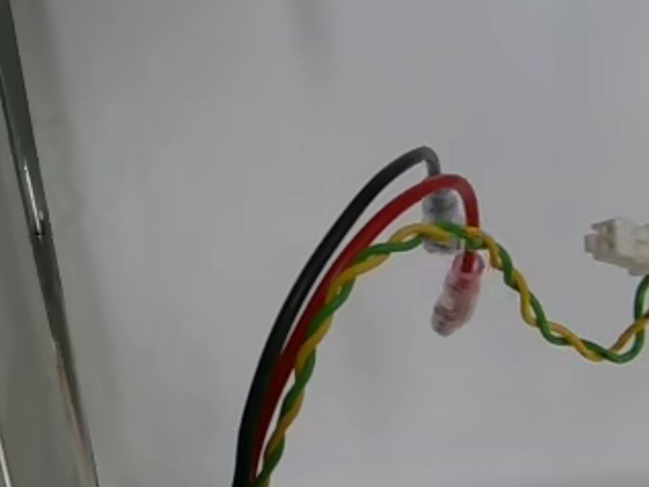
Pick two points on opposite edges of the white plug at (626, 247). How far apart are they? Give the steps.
Actual size ≈ 1.2 cm
Opposite edges: (624, 269), (629, 221)
Apparent size = sqrt((629 - 624)^2 + (269 - 221)^2) = 48 px
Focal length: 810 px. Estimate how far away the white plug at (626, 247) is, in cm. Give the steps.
Distance = focal length * actual size / apparent size = 810 * 1.2 / 48 = 20.2 cm
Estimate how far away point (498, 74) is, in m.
0.191
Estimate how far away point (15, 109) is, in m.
0.196
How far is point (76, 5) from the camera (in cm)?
19.2
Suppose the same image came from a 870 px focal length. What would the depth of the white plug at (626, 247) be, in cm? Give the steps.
Distance = focal length * actual size / apparent size = 870 * 1.2 / 48 = 21.8 cm
